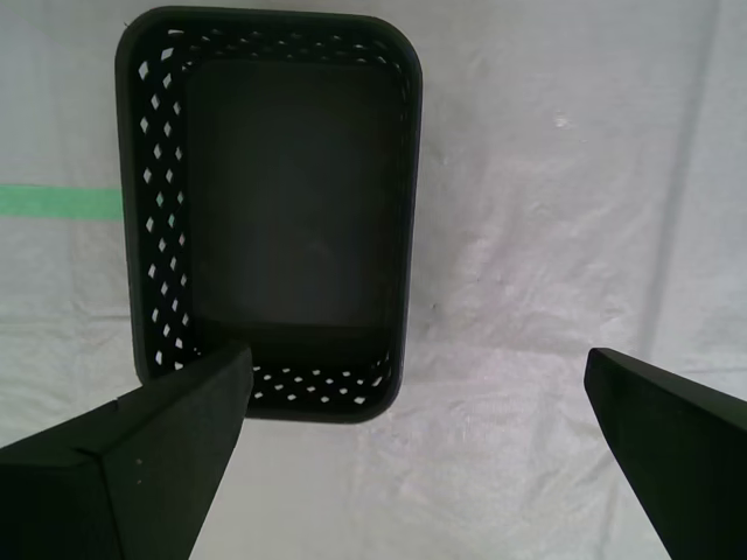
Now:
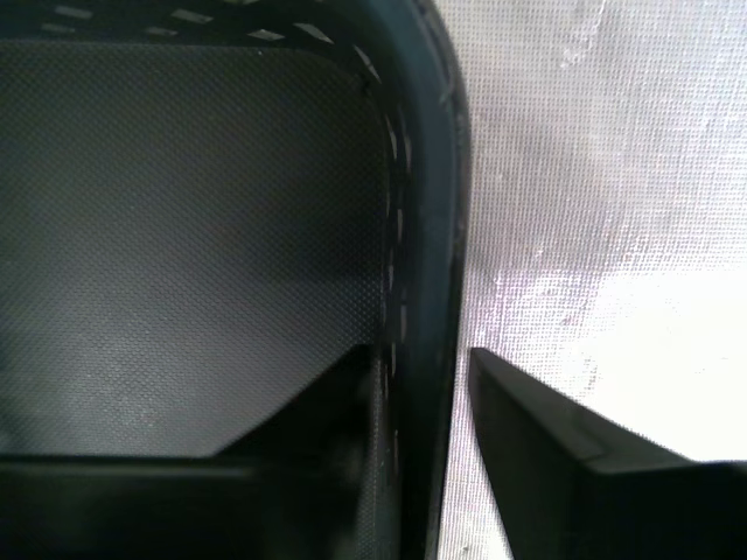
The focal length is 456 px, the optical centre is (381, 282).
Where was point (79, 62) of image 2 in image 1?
[288, 69]
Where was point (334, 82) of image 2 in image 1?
[382, 79]
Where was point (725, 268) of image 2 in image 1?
[540, 160]
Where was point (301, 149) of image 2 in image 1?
[368, 104]
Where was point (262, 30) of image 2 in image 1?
[360, 59]
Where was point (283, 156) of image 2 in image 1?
[360, 107]
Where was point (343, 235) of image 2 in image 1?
[382, 140]
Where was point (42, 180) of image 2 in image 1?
[264, 114]
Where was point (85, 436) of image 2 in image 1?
[259, 234]
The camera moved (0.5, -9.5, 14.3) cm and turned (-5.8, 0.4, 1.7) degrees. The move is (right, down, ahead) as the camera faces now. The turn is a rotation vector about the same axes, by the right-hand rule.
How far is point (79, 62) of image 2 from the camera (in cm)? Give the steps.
In image 1: (288, 69)
Lens distortion: small
Without the rotation = (288, 69) rotated by (5.8, -0.4, -1.7) degrees = (272, 13)
Shift in x = 272 - 79 = 193 px
Pixels from centre = 272 - 381 = -109 px
Depth = (focal length × move right - pixels from centre × move ahead) / shift = (456 × 0.5 - (-109) × 14.3) / 193 = (228 - (-1558.7)) / 193 = 1786.7 / 193 = 9.3 cm
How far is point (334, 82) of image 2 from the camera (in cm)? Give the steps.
In image 1: (382, 79)
Lens distortion: small
Without the rotation = (382, 79) rotated by (5.8, -0.4, -1.7) degrees = (372, 21)
Shift in y = 21 - 82 = -61 px
Pixels from centre = 21 - 282 = -261 px
Depth = (focal length × move down - pixels from centre × move ahead) / shift = (456 × (-9.5) - (-261) × 14.3) / (-61) = (-4332 - (-3732.3)) / (-61) = -599.7 / (-61) = 9.8 cm
